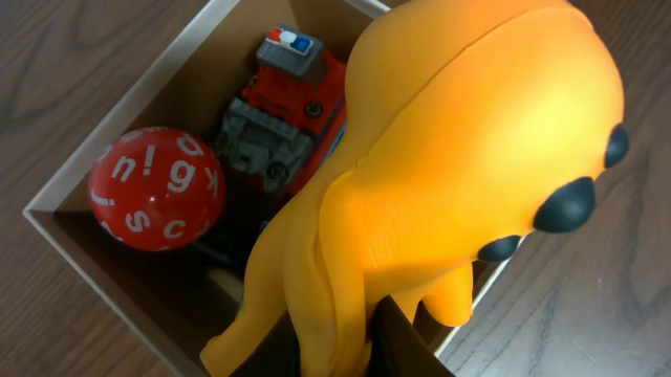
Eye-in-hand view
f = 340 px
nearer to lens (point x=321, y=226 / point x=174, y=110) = point x=321, y=226
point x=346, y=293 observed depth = 7cm
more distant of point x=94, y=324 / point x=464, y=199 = point x=94, y=324
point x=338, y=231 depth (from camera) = 8cm
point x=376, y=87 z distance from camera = 8cm
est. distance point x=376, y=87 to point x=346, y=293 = 5cm
